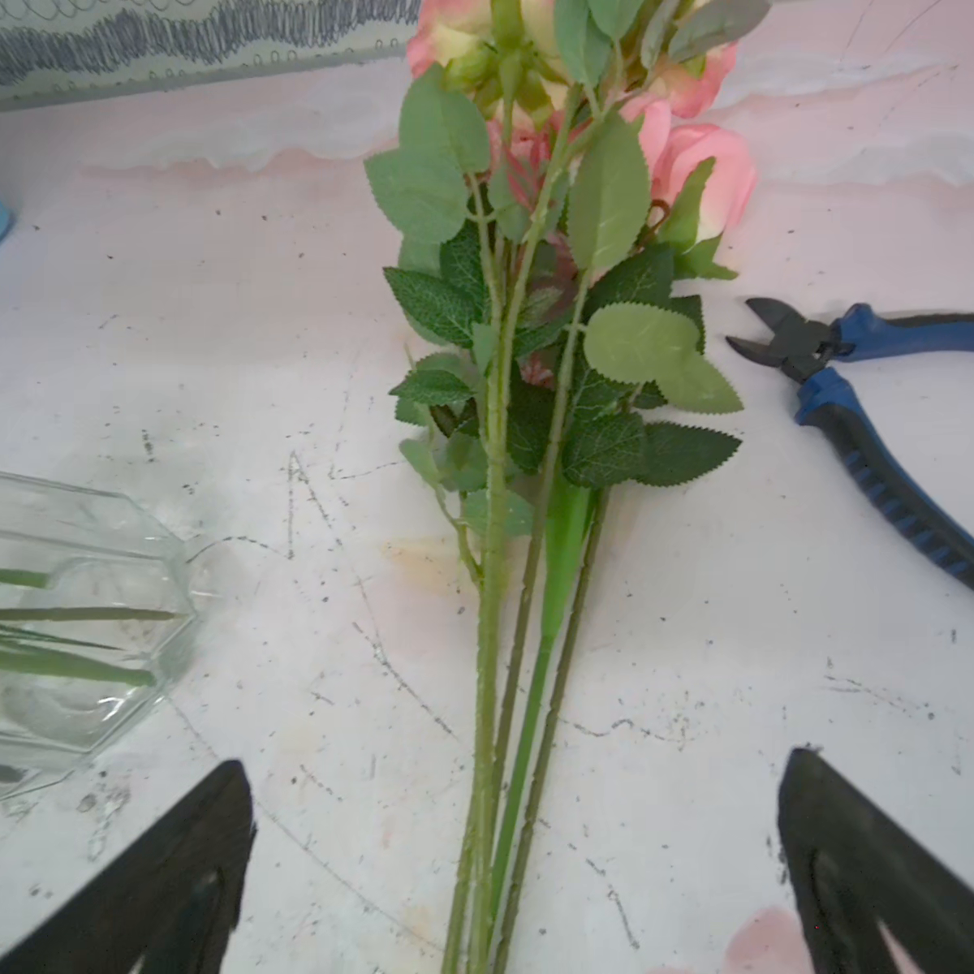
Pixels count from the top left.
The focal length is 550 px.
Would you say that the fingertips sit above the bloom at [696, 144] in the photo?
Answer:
No
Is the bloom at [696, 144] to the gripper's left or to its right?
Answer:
Right
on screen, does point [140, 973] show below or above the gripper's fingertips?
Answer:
Below
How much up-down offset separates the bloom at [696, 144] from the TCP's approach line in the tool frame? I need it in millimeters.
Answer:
103 millimeters up
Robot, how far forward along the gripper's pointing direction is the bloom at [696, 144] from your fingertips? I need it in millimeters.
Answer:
217 millimeters
